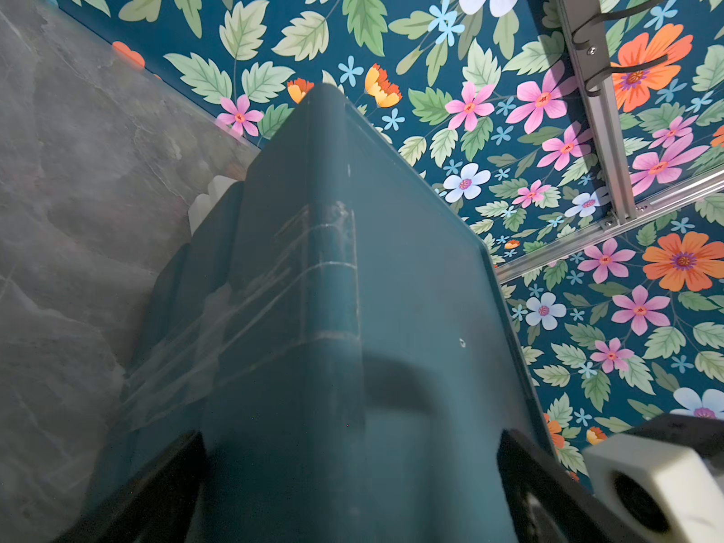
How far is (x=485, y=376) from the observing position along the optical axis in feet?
0.54

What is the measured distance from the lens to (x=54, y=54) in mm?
276

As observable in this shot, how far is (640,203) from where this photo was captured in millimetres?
658

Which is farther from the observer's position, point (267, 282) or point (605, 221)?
point (605, 221)

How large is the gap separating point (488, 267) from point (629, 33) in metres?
0.41

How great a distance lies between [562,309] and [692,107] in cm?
41.4

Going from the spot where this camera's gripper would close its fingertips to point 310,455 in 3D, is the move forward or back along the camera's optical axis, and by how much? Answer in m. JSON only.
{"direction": "back", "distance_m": 0.030}

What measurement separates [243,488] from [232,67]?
0.45 metres

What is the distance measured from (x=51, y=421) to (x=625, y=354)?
87.2cm

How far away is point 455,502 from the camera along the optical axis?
0.11 metres

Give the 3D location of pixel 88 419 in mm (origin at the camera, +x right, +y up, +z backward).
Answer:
(-185, -94, -199)

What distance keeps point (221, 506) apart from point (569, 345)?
0.82 metres

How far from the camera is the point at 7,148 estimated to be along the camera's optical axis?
0.22m

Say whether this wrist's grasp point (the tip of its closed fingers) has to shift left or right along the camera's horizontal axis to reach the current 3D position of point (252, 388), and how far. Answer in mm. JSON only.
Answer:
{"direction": "left", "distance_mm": 31}

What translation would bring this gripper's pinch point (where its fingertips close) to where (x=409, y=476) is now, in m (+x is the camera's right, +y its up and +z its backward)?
(0.017, -0.010, -0.002)

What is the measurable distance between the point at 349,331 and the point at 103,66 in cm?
40.9

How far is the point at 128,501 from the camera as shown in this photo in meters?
0.06

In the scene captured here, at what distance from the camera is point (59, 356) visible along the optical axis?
0.20 meters

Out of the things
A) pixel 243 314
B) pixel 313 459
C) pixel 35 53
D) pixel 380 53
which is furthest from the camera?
pixel 380 53

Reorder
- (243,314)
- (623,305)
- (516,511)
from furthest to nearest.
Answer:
(623,305) > (243,314) > (516,511)

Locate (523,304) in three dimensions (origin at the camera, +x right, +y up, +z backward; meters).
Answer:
(0.424, -0.081, -0.800)

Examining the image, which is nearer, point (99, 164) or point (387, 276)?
point (387, 276)

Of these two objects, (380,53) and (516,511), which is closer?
(516,511)

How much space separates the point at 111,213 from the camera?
25.9cm

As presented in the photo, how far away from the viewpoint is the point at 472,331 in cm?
17.5

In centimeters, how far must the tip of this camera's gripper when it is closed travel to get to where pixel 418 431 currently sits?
2.5

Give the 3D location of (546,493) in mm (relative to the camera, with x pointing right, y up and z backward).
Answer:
(45, -50, -73)
